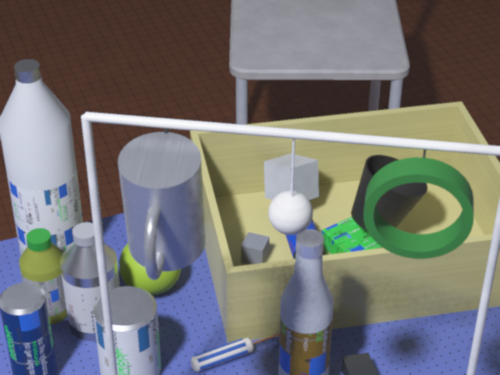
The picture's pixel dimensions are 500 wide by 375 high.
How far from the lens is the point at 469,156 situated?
5.097 ft

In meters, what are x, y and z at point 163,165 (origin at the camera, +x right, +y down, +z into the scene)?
(-0.072, -0.019, 0.905)

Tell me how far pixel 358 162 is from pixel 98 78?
1968 mm

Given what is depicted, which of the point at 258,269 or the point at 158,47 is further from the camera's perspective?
the point at 158,47

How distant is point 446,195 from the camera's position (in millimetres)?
1603

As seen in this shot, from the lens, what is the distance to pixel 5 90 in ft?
11.12

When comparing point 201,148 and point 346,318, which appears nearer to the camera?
point 346,318

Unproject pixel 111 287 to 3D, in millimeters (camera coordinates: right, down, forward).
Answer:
(-170, 122, 1334)

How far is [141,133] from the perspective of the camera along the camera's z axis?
3.21m

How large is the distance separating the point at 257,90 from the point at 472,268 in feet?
6.82

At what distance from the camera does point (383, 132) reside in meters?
1.58

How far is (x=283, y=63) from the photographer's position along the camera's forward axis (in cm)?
264.8

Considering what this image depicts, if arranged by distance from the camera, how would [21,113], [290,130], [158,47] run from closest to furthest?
[290,130] < [21,113] < [158,47]

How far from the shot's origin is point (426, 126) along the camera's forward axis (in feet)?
5.22

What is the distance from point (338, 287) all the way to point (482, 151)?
0.48 m

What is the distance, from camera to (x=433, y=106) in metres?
1.58

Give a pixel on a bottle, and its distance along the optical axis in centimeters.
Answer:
[40, 158], 133.4 centimeters

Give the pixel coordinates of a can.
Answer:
(130, 332)

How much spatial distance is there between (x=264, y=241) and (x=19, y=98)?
38.5 centimetres
